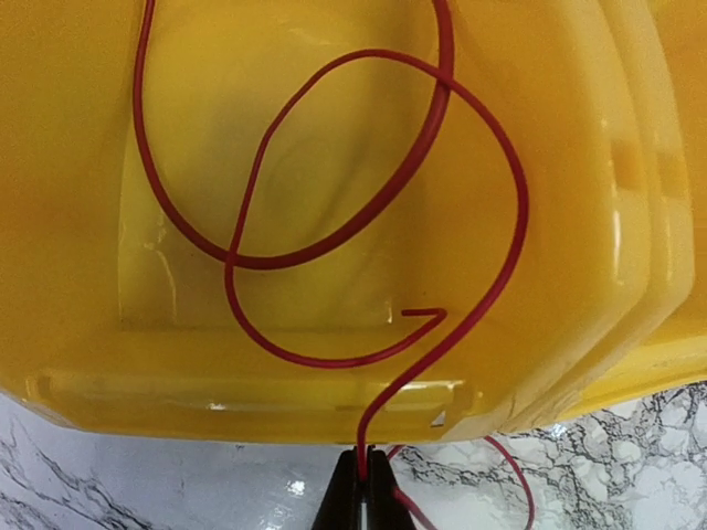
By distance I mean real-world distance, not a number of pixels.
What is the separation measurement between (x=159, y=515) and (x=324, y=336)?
98mm

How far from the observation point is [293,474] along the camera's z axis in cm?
11.2

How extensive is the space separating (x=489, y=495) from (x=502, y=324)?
3.90 inches

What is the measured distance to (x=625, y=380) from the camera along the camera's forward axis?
0.08 m

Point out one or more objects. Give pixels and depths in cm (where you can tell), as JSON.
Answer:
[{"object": "yellow bin", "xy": [586, 221], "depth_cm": 4.2}, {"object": "separate thin red wire", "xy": [520, 188]}]

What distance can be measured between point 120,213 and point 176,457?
84mm

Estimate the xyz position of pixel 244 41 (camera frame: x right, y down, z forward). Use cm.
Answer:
(-4.0, -7.9, 10.7)

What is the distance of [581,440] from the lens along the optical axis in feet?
0.41

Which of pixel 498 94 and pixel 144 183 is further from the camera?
pixel 144 183

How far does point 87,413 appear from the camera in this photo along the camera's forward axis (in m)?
0.07

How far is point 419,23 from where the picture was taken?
0.346ft

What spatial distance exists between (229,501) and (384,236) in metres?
0.11

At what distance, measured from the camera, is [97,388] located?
6.4cm

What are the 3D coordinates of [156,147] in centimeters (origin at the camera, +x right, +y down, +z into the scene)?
(-6.6, -4.1, 10.4)

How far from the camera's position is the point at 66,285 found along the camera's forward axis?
76 millimetres

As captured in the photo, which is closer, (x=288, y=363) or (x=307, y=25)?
(x=288, y=363)

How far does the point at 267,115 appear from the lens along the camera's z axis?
109 millimetres
